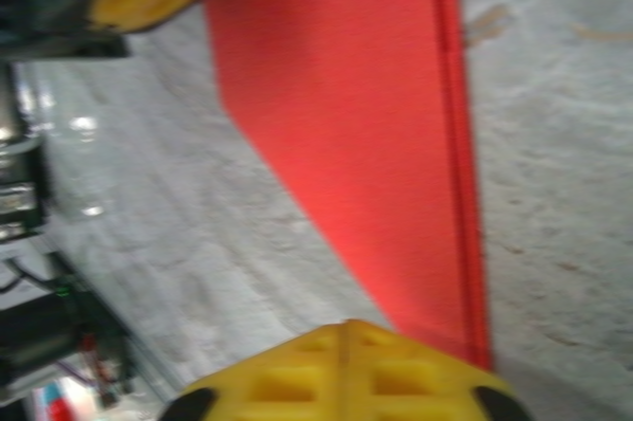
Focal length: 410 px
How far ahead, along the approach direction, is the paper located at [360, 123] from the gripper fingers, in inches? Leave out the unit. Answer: 1.4
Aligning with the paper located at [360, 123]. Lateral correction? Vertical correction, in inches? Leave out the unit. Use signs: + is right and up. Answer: (0.2, 1.6)
